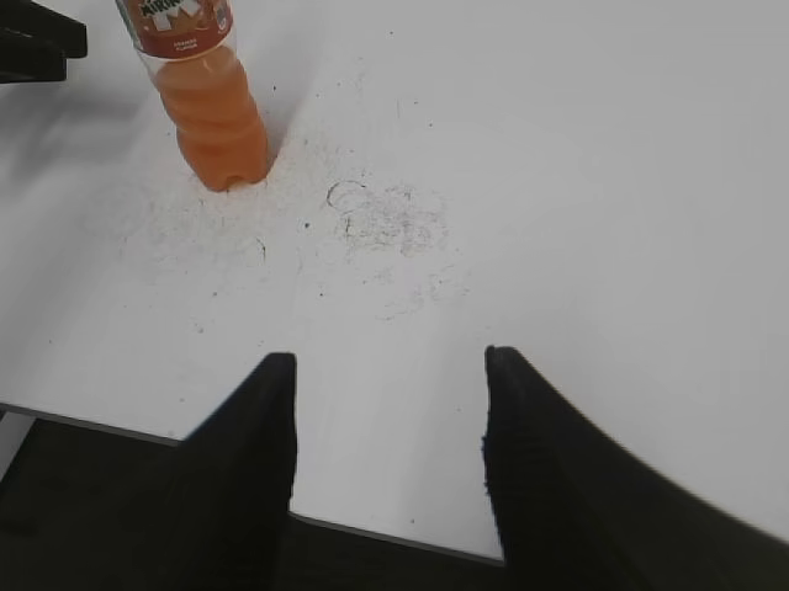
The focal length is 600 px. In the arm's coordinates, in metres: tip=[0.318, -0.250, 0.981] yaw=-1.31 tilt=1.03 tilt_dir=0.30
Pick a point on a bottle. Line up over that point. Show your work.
Bottle: at (185, 37)
Going straight down, the gripper lands at: (413, 570)
Error right in the image ≈ -0.107 m
Error up in the image ≈ 0.232 m
Image right, in the arm's axes = (cos(yaw), sin(yaw)) = (cos(-1.31), sin(-1.31)) = (0.258, -0.966)
Image up, in the arm's axes = (-sin(yaw), cos(yaw)) = (0.966, 0.258)
Move = error right * image right + error up * image up = -0.107 * (0.258, -0.966) + 0.232 * (0.966, 0.258) = (0.197, 0.163) m
New position = tip + move = (0.318, -0.250) + (0.197, 0.163) = (0.515, -0.087) m
Length of the move = sqrt(0.197^2 + 0.163^2) = 0.256 m
Lined up before moving (within 0.02 m)? 0.256 >= 0.02, so no
